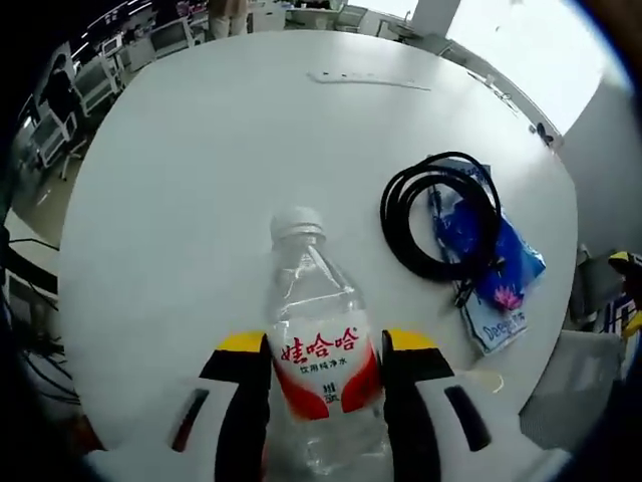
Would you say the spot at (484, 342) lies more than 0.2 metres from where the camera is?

no

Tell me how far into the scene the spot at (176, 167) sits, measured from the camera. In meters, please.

0.171 metres

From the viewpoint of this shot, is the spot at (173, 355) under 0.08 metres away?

no

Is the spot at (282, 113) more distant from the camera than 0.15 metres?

yes

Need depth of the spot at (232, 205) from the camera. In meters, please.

0.163 metres

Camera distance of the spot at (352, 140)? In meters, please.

0.219 metres

